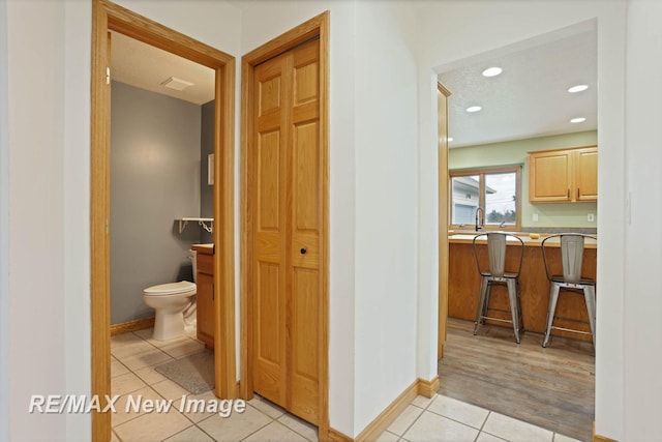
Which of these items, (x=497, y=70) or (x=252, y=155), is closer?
(x=252, y=155)

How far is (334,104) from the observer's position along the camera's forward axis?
1.68 meters

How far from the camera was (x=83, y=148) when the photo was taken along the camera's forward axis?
149 centimetres

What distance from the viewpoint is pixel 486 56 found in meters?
1.98

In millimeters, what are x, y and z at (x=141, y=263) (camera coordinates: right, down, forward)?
(-2054, 459, 3510)

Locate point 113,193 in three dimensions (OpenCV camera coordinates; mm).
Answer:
(-2230, -286, 3322)

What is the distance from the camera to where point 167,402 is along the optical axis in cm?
206

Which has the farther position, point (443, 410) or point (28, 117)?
point (443, 410)

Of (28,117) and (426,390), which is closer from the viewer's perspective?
(28,117)

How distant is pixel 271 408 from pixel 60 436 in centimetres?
103

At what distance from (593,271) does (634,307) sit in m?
2.39

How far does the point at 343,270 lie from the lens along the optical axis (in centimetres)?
164

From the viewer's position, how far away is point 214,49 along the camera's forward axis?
2004 mm

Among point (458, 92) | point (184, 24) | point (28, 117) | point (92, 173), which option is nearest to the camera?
point (28, 117)

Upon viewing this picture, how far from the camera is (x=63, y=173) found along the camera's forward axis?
1.43m

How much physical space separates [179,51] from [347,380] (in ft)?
6.74

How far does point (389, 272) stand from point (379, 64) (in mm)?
1168

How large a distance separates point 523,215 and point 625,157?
14.7ft

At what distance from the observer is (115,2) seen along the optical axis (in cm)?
158

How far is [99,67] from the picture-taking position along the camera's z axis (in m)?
1.53

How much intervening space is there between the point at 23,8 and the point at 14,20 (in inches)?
3.7

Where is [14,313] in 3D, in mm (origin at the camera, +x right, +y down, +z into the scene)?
(-973, 284, 999)

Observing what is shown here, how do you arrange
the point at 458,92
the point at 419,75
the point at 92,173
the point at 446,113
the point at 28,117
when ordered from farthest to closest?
the point at 458,92, the point at 446,113, the point at 419,75, the point at 92,173, the point at 28,117
